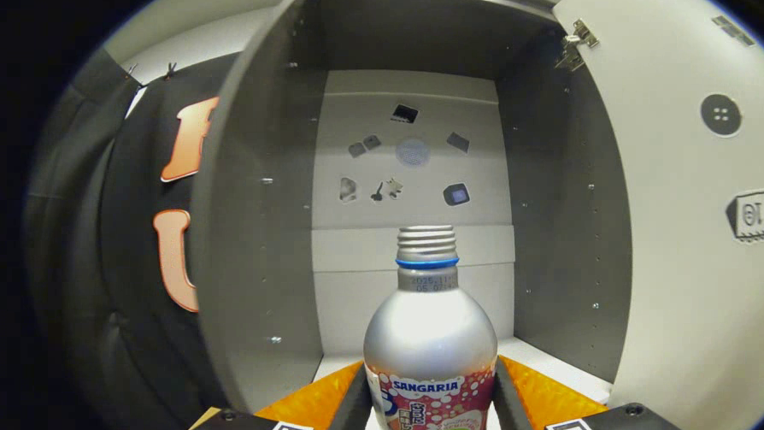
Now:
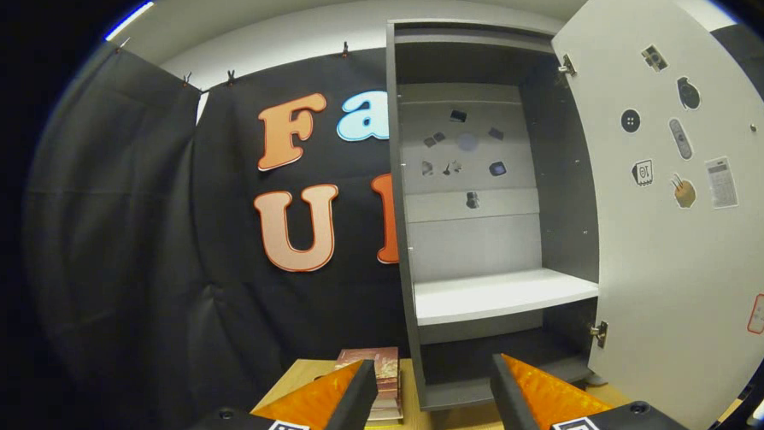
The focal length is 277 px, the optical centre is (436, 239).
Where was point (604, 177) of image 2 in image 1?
[656, 216]
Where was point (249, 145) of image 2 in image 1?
[160, 149]
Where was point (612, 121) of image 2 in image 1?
[681, 113]
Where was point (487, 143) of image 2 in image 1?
[443, 155]
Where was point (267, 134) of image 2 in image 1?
[179, 136]
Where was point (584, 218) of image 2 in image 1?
[598, 283]
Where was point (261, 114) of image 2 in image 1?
[181, 113]
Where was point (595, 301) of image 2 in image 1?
hidden
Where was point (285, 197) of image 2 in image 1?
[184, 217]
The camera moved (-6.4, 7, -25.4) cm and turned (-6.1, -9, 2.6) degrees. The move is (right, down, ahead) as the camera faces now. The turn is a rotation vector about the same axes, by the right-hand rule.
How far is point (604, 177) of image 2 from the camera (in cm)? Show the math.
Same point in image 1: (656, 216)
Lens distortion: too large to triangulate
Depth: about 41.2 cm
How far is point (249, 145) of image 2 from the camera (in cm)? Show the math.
Same point in image 1: (160, 149)
Lens distortion: too large to triangulate
Depth: about 82.3 cm
